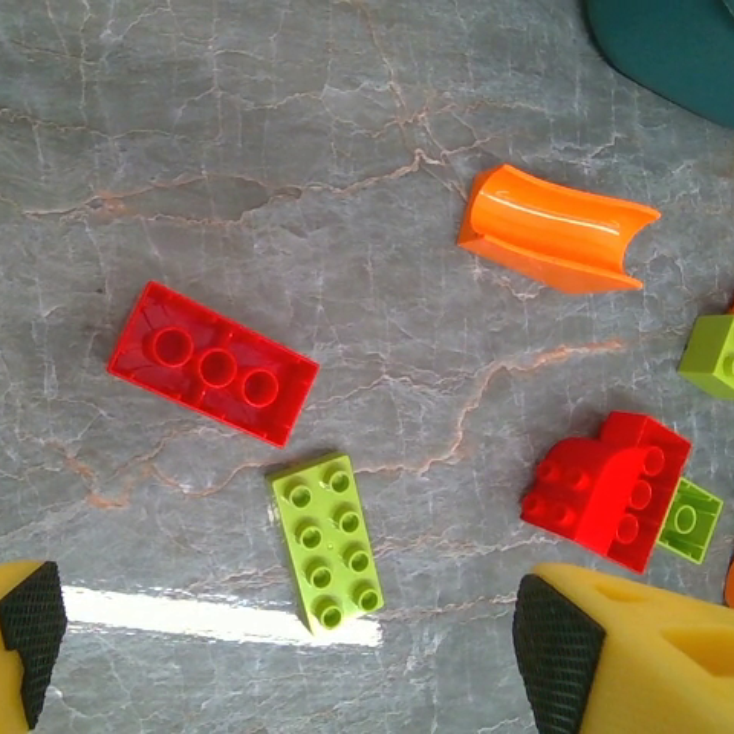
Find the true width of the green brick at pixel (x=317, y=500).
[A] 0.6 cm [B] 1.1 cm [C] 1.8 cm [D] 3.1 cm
[D]
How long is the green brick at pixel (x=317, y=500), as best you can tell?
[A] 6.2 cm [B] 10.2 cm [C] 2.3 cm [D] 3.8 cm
[A]
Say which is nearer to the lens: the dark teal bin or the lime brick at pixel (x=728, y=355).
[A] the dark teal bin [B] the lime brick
[A]
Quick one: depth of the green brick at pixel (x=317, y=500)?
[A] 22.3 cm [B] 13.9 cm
[A]
